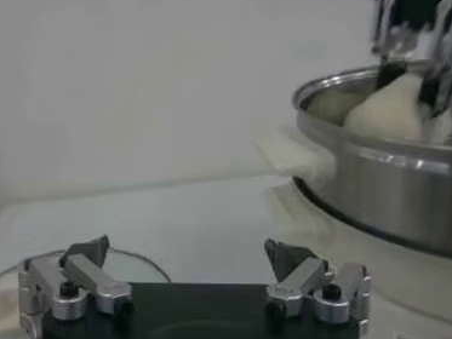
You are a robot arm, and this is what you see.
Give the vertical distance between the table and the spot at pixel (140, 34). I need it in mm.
270
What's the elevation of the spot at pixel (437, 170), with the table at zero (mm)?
219
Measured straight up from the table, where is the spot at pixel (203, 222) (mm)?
0
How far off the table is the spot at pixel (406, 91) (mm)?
238
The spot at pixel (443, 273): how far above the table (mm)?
145
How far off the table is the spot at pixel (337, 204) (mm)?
167
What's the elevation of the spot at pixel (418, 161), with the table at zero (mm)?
223
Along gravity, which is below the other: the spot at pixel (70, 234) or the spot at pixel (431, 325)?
spot at pixel (70, 234)
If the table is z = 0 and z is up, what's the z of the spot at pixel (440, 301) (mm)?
120
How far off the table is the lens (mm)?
341
